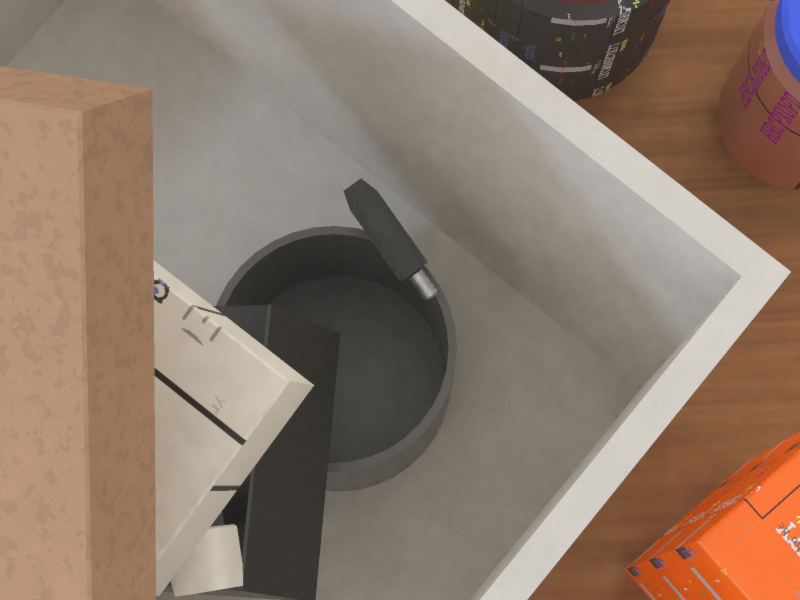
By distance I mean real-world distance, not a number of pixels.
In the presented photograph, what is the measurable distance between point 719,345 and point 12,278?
0.627 feet

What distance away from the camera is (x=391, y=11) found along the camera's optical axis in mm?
525

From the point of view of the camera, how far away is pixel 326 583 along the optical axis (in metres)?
0.700

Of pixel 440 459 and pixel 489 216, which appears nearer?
pixel 489 216

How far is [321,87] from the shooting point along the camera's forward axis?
0.666 m

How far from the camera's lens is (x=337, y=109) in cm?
67.8

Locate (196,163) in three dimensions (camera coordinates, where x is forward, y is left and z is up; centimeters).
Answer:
(73.2, 8.2, 5.5)

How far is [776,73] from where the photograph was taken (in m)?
0.637

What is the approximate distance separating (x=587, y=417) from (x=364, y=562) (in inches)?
4.08

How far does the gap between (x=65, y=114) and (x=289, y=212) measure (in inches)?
12.34

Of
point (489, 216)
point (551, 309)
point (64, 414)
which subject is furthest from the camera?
point (551, 309)

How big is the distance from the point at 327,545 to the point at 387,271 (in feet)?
0.358

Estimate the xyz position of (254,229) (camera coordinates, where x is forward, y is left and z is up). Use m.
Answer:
(0.727, 0.058, 0.028)

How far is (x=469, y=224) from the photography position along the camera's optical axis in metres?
0.682

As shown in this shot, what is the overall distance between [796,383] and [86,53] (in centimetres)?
31.4

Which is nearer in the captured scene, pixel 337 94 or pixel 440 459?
pixel 337 94

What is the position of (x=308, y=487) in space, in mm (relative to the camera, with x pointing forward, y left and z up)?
(594, 30, -61)

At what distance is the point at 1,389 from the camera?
1.470 ft

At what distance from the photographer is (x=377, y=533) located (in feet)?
2.307

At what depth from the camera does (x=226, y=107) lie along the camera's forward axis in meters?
0.736

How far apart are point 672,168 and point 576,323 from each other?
0.085 m

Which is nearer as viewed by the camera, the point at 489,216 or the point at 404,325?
the point at 489,216

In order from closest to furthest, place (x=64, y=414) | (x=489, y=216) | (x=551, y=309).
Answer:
(x=64, y=414) < (x=489, y=216) < (x=551, y=309)
